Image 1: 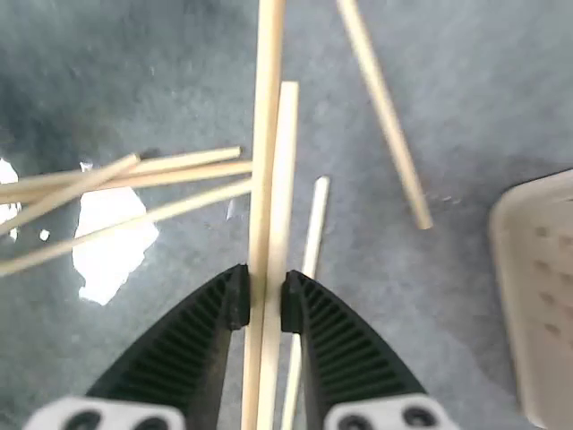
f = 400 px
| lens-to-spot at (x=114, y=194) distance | 0.199 m |
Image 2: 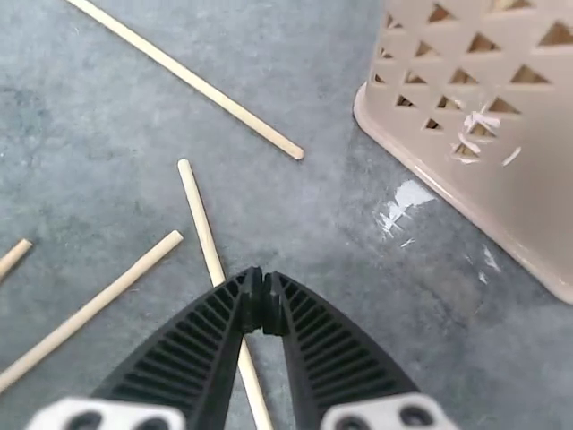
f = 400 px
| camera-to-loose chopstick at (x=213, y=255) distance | 0.186 m |
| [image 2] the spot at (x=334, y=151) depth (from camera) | 0.204 m |
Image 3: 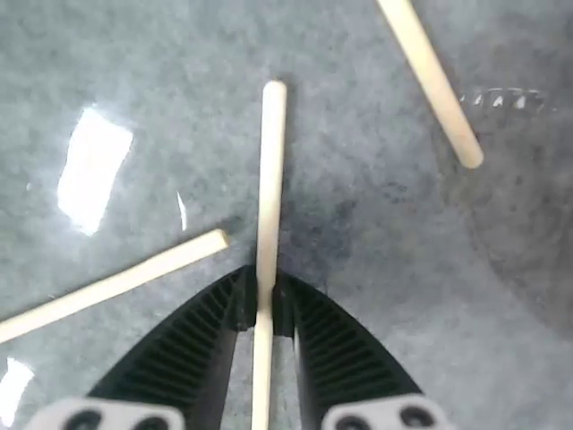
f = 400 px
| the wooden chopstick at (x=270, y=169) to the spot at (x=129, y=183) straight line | 0.039 m |
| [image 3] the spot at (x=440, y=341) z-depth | 0.128 m |
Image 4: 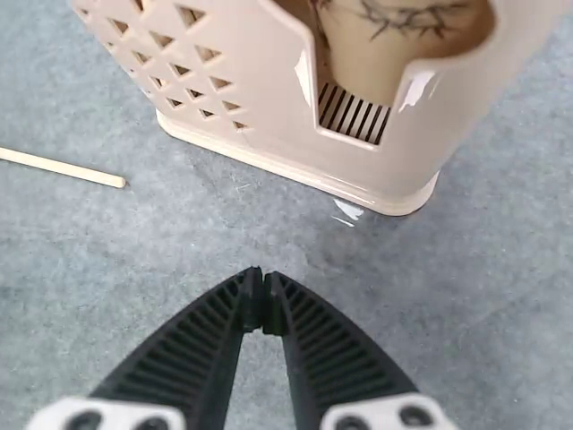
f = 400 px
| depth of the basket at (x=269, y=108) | 0.143 m |
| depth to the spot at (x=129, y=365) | 0.087 m |
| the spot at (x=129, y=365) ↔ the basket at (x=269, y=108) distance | 0.093 m |
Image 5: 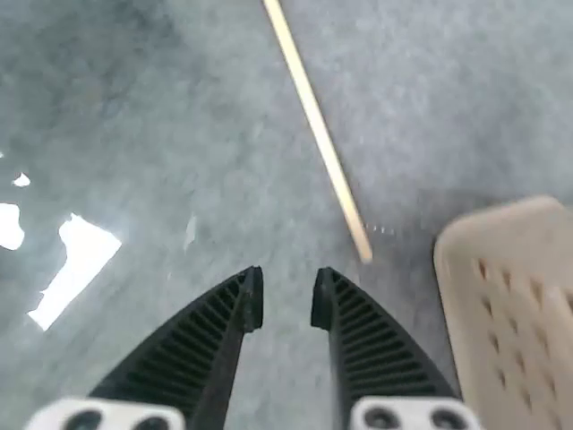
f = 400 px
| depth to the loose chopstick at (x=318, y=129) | 0.190 m |
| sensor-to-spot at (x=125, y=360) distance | 0.089 m |
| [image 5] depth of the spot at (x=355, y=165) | 0.195 m |
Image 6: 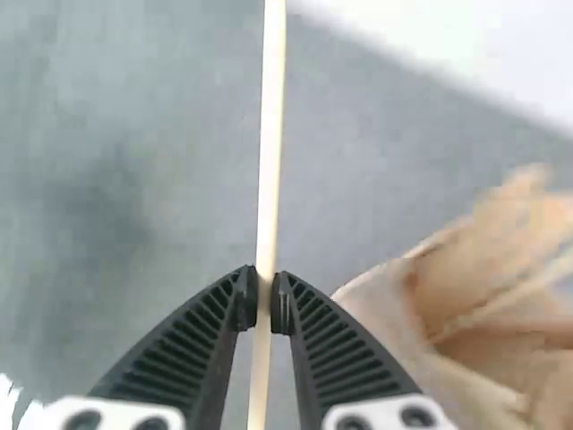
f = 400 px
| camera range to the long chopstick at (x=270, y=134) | 0.118 m |
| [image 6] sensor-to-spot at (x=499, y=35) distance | 0.348 m |
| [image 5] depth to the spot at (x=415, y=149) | 0.198 m |
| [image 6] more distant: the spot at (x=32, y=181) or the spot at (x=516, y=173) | the spot at (x=516, y=173) |
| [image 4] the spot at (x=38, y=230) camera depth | 0.204 m |
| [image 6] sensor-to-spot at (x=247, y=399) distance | 0.307 m |
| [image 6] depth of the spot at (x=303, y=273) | 0.339 m |
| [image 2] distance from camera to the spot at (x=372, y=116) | 0.196 m |
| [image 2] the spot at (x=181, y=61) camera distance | 0.224 m |
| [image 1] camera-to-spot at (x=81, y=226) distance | 0.201 m |
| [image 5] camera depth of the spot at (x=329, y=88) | 0.191 m |
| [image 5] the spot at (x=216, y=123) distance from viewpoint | 0.185 m |
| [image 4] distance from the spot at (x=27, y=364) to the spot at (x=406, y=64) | 0.203 m |
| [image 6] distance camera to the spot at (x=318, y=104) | 0.383 m |
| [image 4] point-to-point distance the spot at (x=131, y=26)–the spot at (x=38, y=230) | 0.129 m |
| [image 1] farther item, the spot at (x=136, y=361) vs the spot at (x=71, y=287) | the spot at (x=71, y=287) |
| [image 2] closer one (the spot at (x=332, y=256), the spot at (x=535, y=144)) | the spot at (x=535, y=144) |
